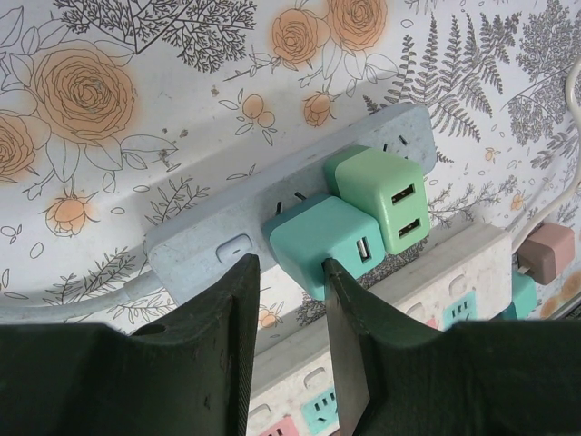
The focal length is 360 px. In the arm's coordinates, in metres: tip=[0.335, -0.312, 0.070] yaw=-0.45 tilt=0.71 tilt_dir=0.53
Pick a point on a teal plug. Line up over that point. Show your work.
Teal plug: pixel (314, 236)
Where the gripper would land: (287, 261)
Gap right in the image ≈ 0.012 m
Gap up in the image ≈ 0.009 m
Image right, in the arm's axes = (cos(yaw), sin(yaw)) = (cos(-0.45), sin(-0.45)) = (0.900, -0.435)
Image up, in the arm's axes = (-sin(yaw), cos(yaw)) = (0.435, 0.900)
Move = gap right · image right + gap up · image up = 0.012 · (0.900, -0.435) + 0.009 · (0.435, 0.900) = (0.015, 0.003) m
Goal = tip + move = (0.335, -0.312) + (0.015, 0.003) = (0.350, -0.309) m
Length of the move = √(0.015² + 0.003²) = 0.015 m
Lined up before the move (within 0.02 m)? 0.015 < 0.02, so yes
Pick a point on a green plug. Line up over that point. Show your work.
Green plug: pixel (371, 186)
Where the gripper would land: (287, 261)
Gap right in the image ≈ 0.035 m
Gap up in the image ≈ 0.030 m
Image right, in the arm's axes = (cos(yaw), sin(yaw)) = (cos(-0.45), sin(-0.45)) = (0.900, -0.435)
Image up, in the arm's axes = (-sin(yaw), cos(yaw)) = (0.435, 0.900)
Move = gap right · image right + gap up · image up = 0.035 · (0.900, -0.435) + 0.030 · (0.435, 0.900) = (0.045, 0.012) m
Goal = tip + move = (0.335, -0.312) + (0.045, 0.012) = (0.380, -0.300) m
Length of the move = √(0.045² + 0.012²) = 0.047 m
Lined up before the move (within 0.02 m)? 0.047 ≥ 0.02, so no
